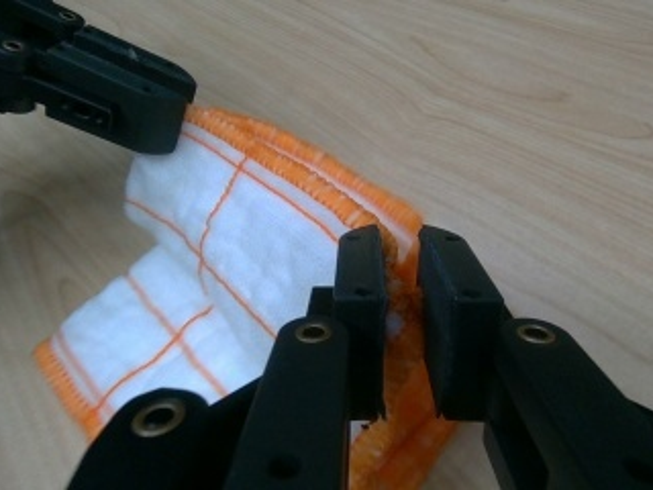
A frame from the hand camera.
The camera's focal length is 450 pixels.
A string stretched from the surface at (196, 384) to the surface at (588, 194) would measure 16.8 centimetres.
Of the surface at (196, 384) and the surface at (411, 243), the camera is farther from the surface at (196, 384).
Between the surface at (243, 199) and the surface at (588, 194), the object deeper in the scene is the surface at (588, 194).
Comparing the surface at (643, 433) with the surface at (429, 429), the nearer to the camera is the surface at (643, 433).
